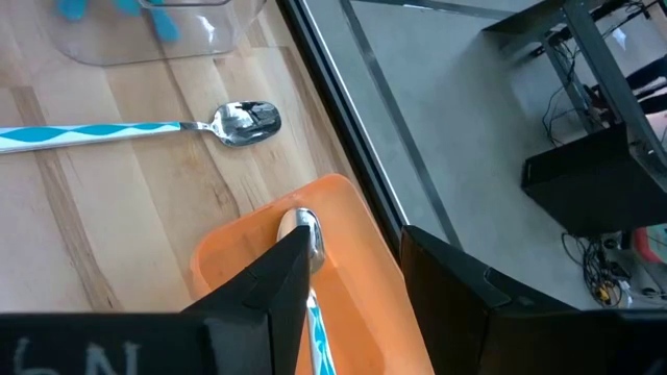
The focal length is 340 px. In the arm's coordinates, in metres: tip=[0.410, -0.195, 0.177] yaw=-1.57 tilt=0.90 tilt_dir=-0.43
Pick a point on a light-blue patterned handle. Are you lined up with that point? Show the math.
Light-blue patterned handle: at (40, 136)
Going straight down, the gripper lands at: (234, 297)
Error right in the image: about -0.139 m
Error up in the image: about 0.086 m
Image right, in the arm's axes = (cos(yaw), sin(yaw)) = (cos(-1.57), sin(-1.57)) = (0.001, -1.000)
Image up, in the arm's axes = (-sin(yaw), cos(yaw)) = (1.000, 0.001)
Move = error right * image right + error up * image up = -0.139 * (0.001, -1.000) + 0.086 * (1.000, 0.001) = (0.086, 0.139) m
Goal = tip + move = (0.410, -0.195) + (0.086, 0.139) = (0.496, -0.056) m
Length of the move = sqrt(0.086^2 + 0.139^2) = 0.163 m
Lined up (within 0.02 m)? 0.163 >= 0.02, so no
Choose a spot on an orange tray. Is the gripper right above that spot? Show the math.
Orange tray: at (376, 342)
Going straight down, the gripper lands at: (234, 297)
Error right in the image: about 0.128 m
Error up in the image: about -0.030 m
Image right, in the arm's axes = (cos(yaw), sin(yaw)) = (cos(-1.57), sin(-1.57)) = (0.001, -1.000)
Image up, in the arm's axes = (-sin(yaw), cos(yaw)) = (1.000, 0.001)
Move = error right * image right + error up * image up = 0.128 * (0.001, -1.000) + (-0.030) * (1.000, 0.001) = (-0.030, -0.128) m
Goal = tip + move = (0.410, -0.195) + (-0.030, -0.128) = (0.380, -0.323) m
Length of the move = sqrt((-0.030)^2 + (-0.128)^2) = 0.131 m
Lined up (within 0.02 m)? 0.131 >= 0.02, so no
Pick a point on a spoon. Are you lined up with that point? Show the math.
Spoon: at (246, 120)
Going straight down, the gripper lands at: (234, 297)
Error right in the image: about -0.014 m, ignoring height (the point only appears right of the landing spot because of the viewpoint)
Error up in the image: about 0.136 m
Image right, in the arm's axes = (cos(yaw), sin(yaw)) = (cos(-1.57), sin(-1.57)) = (0.001, -1.000)
Image up, in the arm's axes = (-sin(yaw), cos(yaw)) = (1.000, 0.001)
Move = error right * image right + error up * image up = -0.014 * (0.001, -1.000) + 0.136 * (1.000, 0.001) = (0.136, 0.014) m
Goal = tip + move = (0.410, -0.195) + (0.136, 0.014) = (0.546, -0.181) m
Length of the move = sqrt(0.136^2 + 0.014^2) = 0.137 m
Lined up (within 0.02 m)? 0.137 >= 0.02, so no
